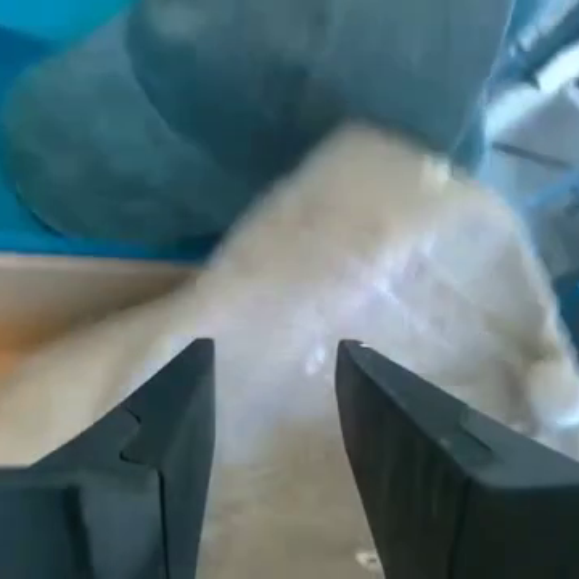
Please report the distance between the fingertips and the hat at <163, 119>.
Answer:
approximately 129 mm
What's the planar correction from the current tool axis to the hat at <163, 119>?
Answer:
left: 33 mm, up: 46 mm
